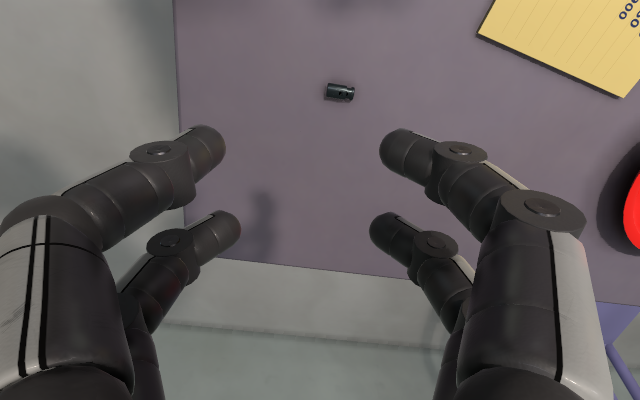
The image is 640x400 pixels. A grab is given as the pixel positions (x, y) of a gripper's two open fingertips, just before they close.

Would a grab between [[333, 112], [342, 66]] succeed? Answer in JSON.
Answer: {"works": true}

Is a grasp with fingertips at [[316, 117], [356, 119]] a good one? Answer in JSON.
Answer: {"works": false, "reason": "misses"}

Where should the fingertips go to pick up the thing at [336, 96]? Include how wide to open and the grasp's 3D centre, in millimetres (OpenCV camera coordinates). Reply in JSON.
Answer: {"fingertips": [[336, 107], [344, 72]], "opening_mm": 36, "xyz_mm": [21, -113, 354]}

